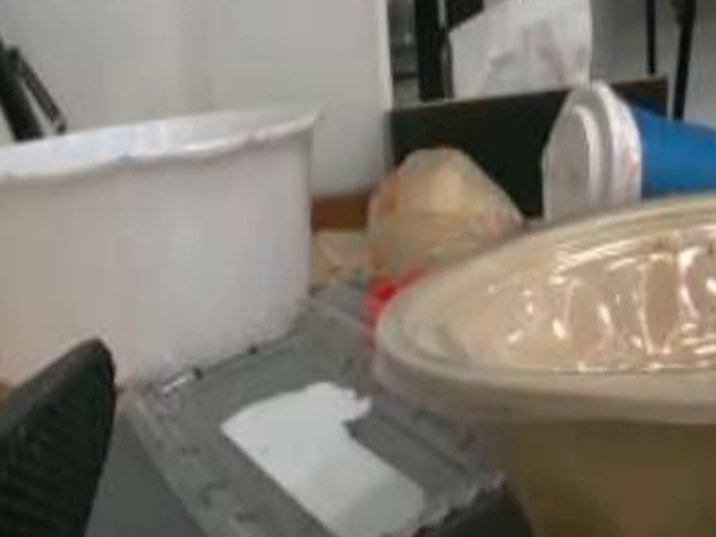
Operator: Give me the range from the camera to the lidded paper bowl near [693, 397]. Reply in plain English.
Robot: From the lens, the lidded paper bowl near [693, 397] is about 184 mm away.
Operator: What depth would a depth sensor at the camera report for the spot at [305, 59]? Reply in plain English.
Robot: The distance from the camera to the spot at [305, 59] is 773 mm.
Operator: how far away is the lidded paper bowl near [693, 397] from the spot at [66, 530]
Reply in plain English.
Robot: The spot at [66, 530] and the lidded paper bowl near [693, 397] sit about 129 mm from each other.
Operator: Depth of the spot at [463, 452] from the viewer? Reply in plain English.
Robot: The camera depth at the spot at [463, 452] is 335 mm.
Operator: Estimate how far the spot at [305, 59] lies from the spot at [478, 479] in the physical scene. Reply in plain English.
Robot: The distance of the spot at [478, 479] from the spot at [305, 59] is about 509 mm.
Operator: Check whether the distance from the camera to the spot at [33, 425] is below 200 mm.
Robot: yes
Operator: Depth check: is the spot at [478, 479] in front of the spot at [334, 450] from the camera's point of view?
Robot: yes
